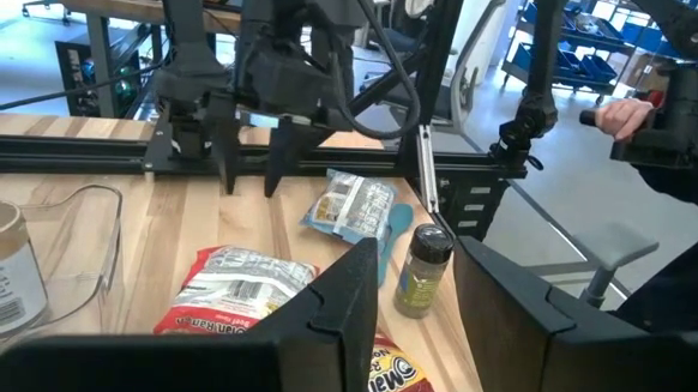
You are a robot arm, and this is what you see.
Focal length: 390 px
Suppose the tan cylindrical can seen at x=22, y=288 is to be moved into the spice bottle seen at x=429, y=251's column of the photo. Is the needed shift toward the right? yes
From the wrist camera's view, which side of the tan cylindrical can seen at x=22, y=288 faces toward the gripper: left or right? right
